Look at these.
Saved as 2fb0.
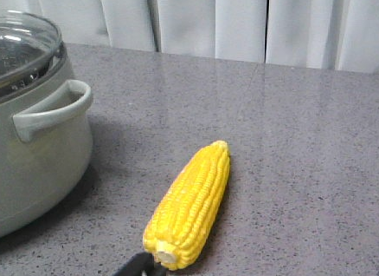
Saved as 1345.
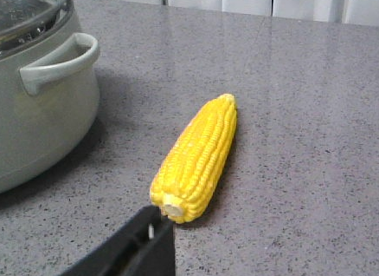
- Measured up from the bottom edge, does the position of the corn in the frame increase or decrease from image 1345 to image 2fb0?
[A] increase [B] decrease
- [B]
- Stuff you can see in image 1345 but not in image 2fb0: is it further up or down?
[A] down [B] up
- [A]
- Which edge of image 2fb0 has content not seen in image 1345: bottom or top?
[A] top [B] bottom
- [A]
